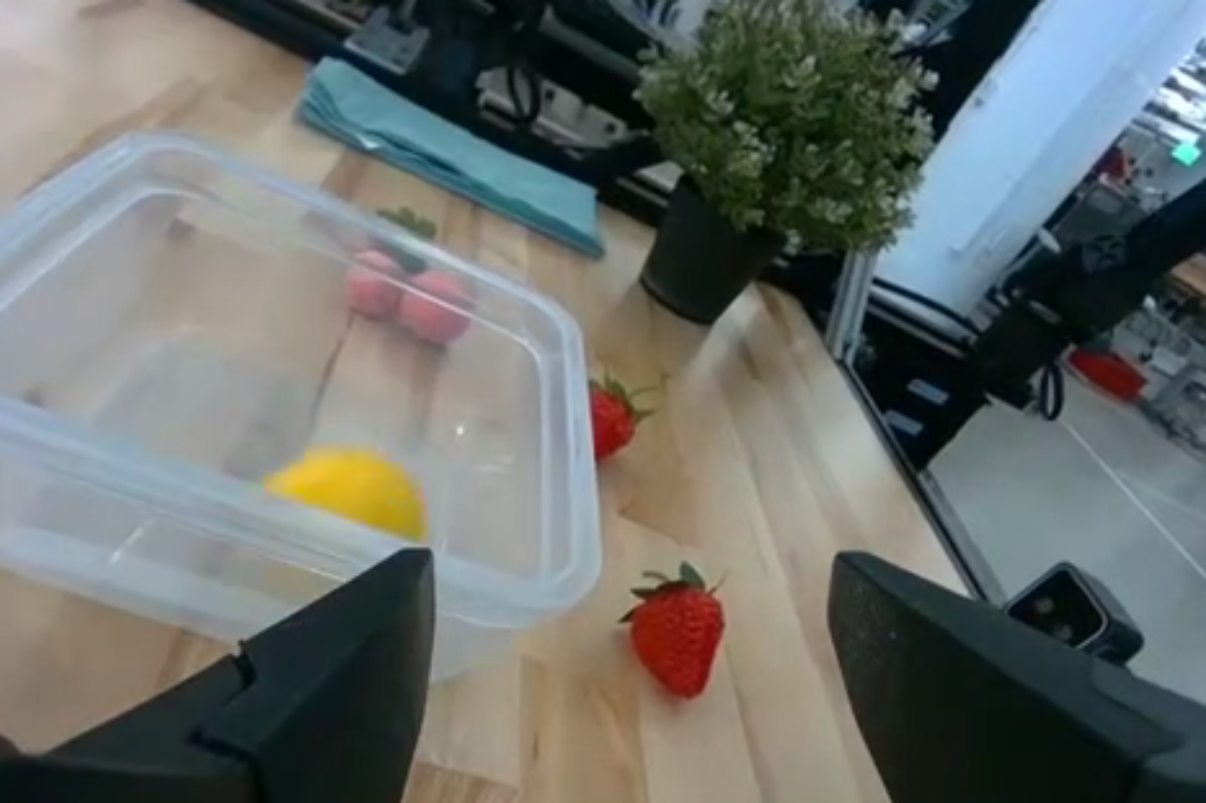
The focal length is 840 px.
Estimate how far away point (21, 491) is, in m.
0.202
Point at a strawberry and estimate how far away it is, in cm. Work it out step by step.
Position in the image: (675, 620)
Edges: (631, 612), (719, 642)
Size in pixels = sqrt((719 - 631)^2 + (642 - 612)^2) = 93 px
Physical size ≈ 3.3 cm
Depth = focal length * physical size / size in pixels = 840 * 3.3 / 93 = 29.8 cm
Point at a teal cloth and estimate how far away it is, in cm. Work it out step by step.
Position in the image: (355, 109)
Edges: (308, 84), (598, 231)
Size in pixels = sqrt((598 - 308)^2 + (231 - 84)^2) = 325 px
Physical size ≈ 22.3 cm
Depth = focal length * physical size / size in pixels = 840 * 22.3 / 325 = 57.6 cm
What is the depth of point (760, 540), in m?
0.411
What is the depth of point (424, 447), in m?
0.337
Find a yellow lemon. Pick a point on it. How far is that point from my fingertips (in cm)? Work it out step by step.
Where the fingertips would meet: at (637, 586), depth ≈ 11.0 cm
Yellow lemon: at (342, 481), depth ≈ 24.4 cm
Ahead = object depth - fingertip depth = 24.4 - 11.0 = 13.4 cm
Right of the fingertips ≈ -7.4 cm
Down from the fingertips ≈ -0.7 cm
Straight-line distance = sqrt(ahead^2 + right^2 + down^2) = sqrt(13.4^2 + (-7.4)^2 + (-0.7)^2) = 15.3 cm
